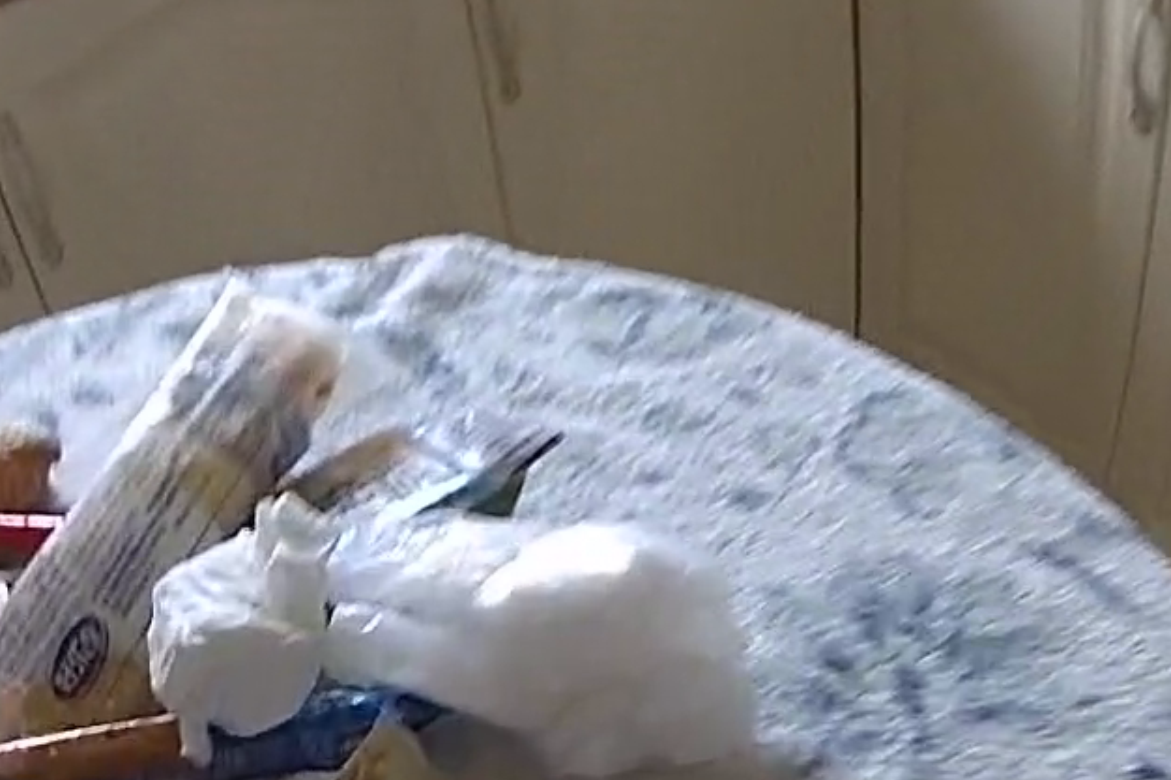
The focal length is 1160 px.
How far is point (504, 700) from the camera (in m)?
0.192
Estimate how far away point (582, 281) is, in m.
0.348
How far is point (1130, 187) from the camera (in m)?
0.788
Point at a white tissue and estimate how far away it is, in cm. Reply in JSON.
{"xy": [236, 621], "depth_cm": 18.5}
